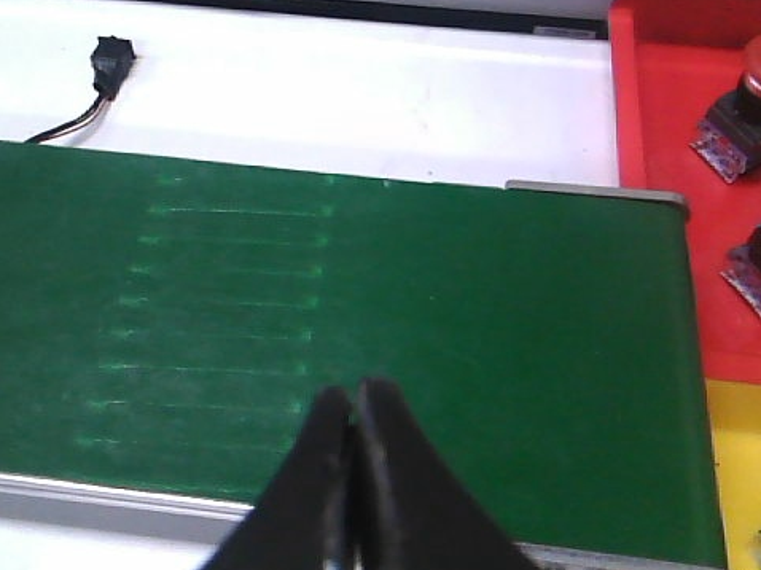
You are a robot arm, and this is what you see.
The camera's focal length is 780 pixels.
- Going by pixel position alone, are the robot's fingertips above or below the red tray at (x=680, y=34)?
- below
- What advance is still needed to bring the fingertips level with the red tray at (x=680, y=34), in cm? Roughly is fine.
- approx. 38 cm
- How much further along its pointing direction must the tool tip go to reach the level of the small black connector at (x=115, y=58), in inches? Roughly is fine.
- approx. 15 in
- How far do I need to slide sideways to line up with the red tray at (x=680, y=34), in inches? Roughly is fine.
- 8 in to the right
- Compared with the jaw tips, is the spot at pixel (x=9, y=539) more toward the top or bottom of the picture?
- bottom
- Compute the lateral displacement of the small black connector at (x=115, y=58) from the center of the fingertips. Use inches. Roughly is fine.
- 6 in to the left
